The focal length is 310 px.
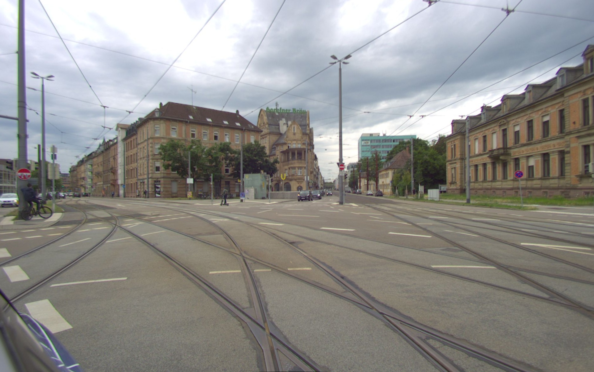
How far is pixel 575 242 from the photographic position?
8.48m

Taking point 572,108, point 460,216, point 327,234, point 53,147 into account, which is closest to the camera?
point 327,234

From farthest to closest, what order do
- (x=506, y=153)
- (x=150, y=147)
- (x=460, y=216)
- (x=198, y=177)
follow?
1. (x=150, y=147)
2. (x=198, y=177)
3. (x=506, y=153)
4. (x=460, y=216)

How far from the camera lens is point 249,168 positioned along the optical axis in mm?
61734

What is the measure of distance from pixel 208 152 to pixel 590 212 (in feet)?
168

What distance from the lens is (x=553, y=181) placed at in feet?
107

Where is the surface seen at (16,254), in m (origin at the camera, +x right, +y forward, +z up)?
(-6.93, 7.75, -1.69)

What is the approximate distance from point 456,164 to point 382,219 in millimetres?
45955

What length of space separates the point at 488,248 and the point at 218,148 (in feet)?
176

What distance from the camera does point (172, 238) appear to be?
33.5 ft

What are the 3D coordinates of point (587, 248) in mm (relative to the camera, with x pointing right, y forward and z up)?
(7172, 7510, -1488)

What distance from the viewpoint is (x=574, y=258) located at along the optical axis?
6406mm

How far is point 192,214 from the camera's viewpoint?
22107 millimetres

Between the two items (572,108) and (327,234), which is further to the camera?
(572,108)

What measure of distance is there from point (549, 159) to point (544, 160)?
143 centimetres

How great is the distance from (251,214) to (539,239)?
50.0 feet

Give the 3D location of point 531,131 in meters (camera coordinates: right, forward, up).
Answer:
(28.33, 36.52, 6.17)

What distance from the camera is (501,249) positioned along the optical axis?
7430 millimetres

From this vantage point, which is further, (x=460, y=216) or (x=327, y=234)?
(x=460, y=216)

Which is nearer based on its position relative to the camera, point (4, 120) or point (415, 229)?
point (415, 229)

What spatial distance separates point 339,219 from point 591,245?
29.6 ft

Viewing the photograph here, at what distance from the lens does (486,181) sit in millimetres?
46652

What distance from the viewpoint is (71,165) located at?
44.9 meters
